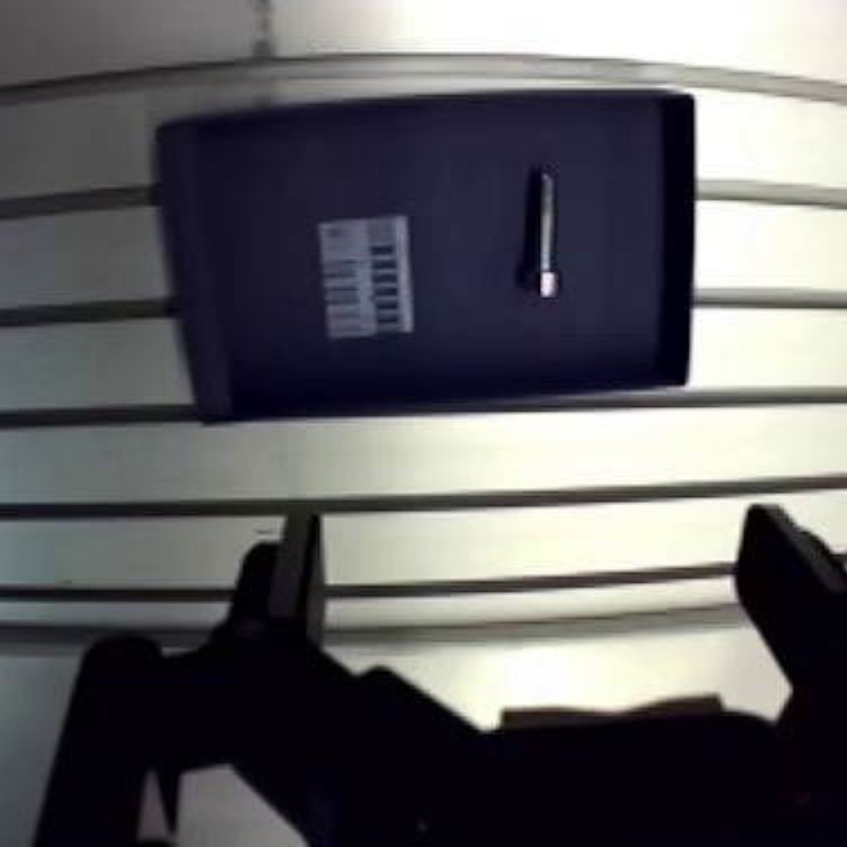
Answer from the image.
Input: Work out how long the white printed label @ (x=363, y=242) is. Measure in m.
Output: 0.051 meters.
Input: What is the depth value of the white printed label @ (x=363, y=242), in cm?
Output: 35.0 centimeters.
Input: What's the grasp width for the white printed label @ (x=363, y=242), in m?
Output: 0.036 meters.
